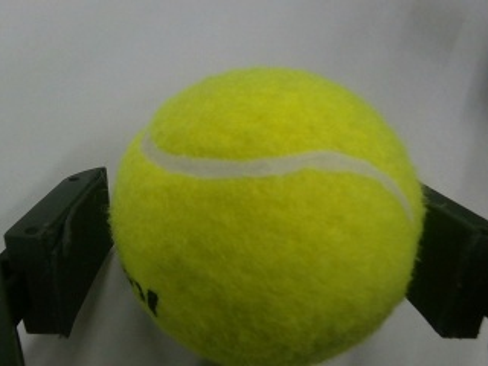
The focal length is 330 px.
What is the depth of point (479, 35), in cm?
18.1
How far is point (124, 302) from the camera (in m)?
0.099
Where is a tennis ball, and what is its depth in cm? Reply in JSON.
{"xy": [267, 209], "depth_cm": 4.7}
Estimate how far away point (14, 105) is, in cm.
11.9
